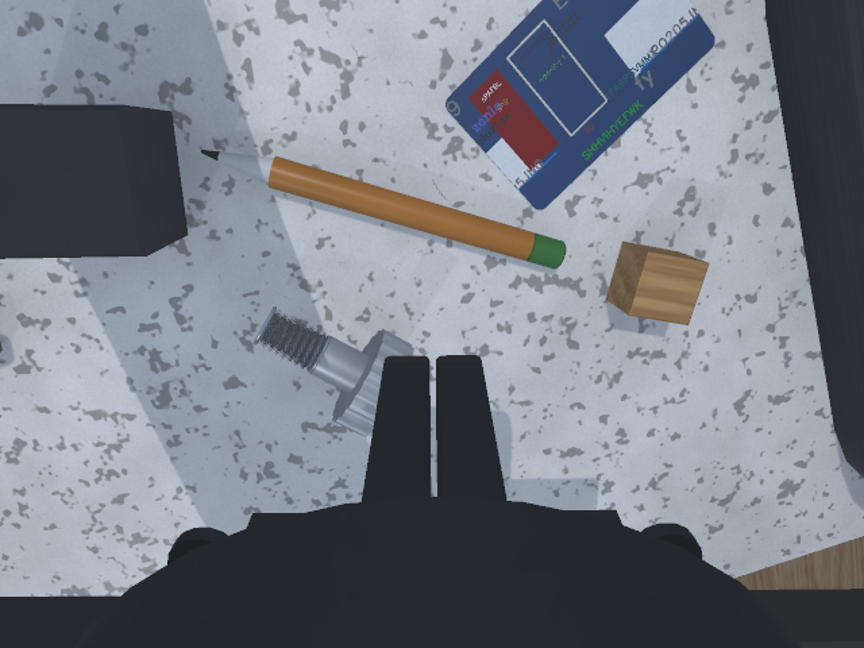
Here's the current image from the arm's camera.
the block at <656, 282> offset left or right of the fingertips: right by 8cm
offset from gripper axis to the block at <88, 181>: left by 10cm; up by 3cm
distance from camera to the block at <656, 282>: 20cm
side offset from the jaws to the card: right by 5cm
